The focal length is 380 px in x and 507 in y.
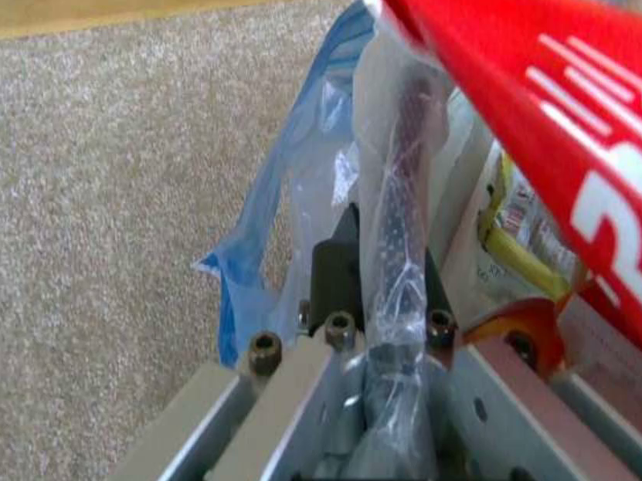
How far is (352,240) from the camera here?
11.9 cm

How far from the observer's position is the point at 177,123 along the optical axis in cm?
36.9

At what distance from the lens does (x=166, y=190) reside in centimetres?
34.5

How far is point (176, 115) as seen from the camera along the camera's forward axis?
371 mm

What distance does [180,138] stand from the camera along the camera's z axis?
0.364 meters

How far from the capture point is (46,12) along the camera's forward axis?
0.279 m

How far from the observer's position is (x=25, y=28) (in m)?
0.288
